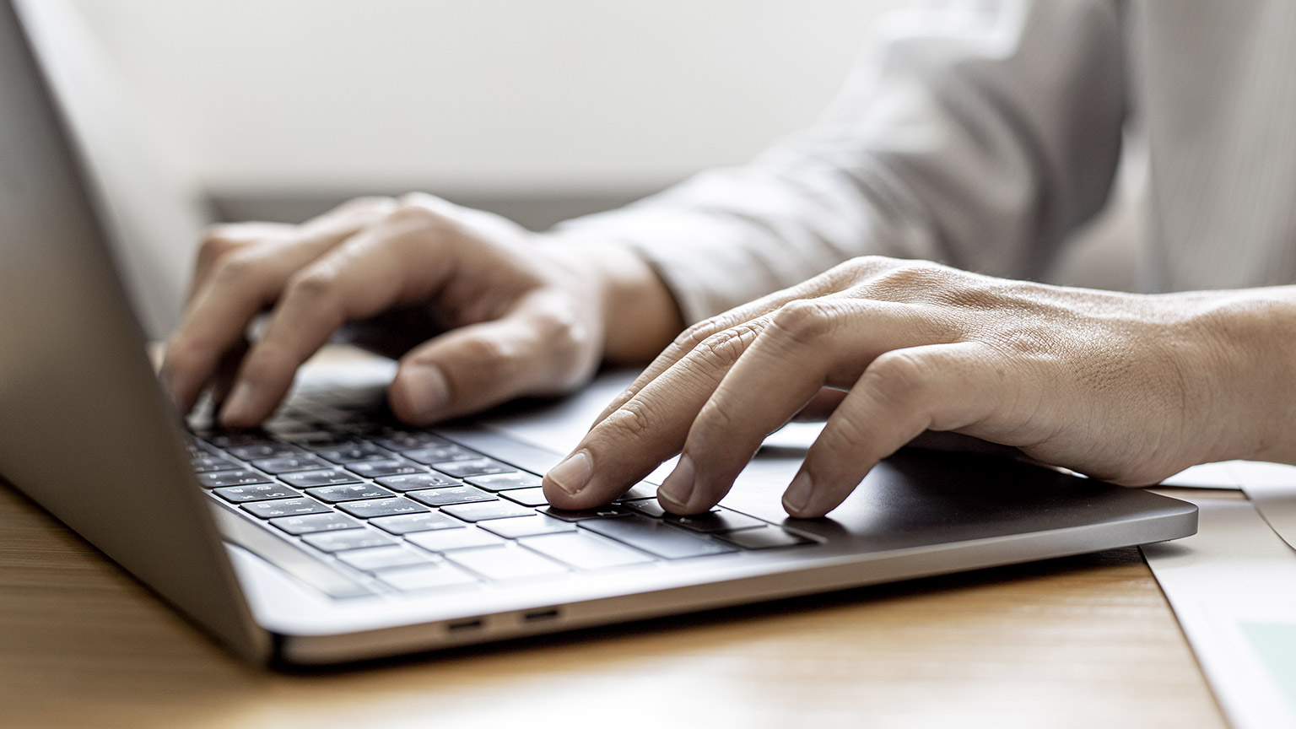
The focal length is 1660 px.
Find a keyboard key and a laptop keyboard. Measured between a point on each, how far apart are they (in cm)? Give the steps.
Keyboard key: pixel (656, 537), depth ≈ 38.6 cm
Laptop keyboard: pixel (437, 502), depth ≈ 42.1 cm
Difference across the image ≈ 5.6 cm
Depth difference = 42.1 - 38.6 = 3.5 cm
Straight-line distance = √(difference across the image² + depth difference²) = √(5.6² + 3.5²) = 6.6 cm
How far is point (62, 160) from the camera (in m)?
0.325
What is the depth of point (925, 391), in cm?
40.8
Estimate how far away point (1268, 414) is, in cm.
47.1
